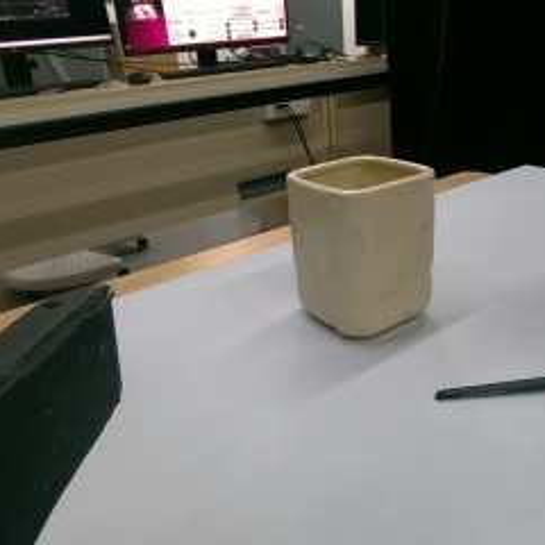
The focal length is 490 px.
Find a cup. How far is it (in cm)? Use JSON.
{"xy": [364, 244], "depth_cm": 30.6}
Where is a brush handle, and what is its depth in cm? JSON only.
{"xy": [509, 387], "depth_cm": 28.1}
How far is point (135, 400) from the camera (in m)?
0.305
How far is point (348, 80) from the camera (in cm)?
136.2
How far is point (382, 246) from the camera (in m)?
0.313
